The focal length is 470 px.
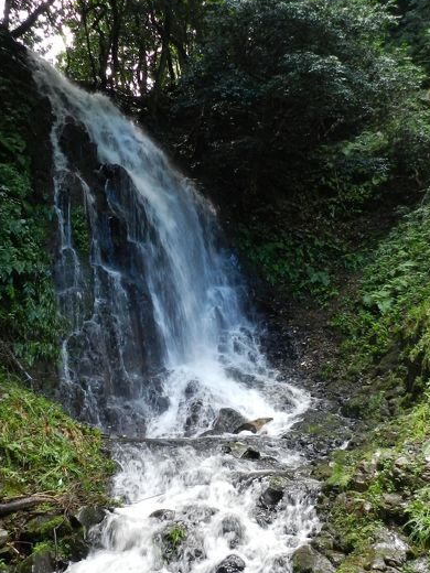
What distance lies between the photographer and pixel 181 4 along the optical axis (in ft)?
48.5

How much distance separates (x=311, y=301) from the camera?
11527 mm

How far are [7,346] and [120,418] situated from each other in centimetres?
229

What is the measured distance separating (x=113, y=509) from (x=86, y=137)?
8797mm

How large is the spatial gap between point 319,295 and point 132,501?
752cm

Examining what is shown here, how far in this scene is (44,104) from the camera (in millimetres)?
11054

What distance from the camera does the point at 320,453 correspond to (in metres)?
6.33

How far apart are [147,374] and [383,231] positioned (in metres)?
7.07

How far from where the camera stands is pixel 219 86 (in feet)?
39.5

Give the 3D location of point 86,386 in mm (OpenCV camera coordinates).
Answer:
(-2200, 1720, 7734)

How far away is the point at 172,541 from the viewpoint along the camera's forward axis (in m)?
4.31

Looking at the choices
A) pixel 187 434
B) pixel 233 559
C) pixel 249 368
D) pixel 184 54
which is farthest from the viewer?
pixel 184 54

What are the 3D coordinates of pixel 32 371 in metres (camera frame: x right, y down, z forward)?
(-2.83, 1.34, 7.00)

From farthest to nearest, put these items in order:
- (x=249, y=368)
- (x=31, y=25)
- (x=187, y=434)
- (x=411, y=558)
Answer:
(x=31, y=25)
(x=249, y=368)
(x=187, y=434)
(x=411, y=558)

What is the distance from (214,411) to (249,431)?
42.0 inches

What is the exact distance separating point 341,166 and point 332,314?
181 inches

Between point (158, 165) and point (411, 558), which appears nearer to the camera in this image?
point (411, 558)

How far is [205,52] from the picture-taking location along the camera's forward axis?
12.5m

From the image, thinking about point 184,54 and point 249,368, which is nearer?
point 249,368

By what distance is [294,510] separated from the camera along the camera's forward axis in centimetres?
462

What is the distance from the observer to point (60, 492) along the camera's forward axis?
479cm

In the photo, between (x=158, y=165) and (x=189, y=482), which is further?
(x=158, y=165)

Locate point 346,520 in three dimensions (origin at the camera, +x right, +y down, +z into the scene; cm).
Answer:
(118, 211, 406)
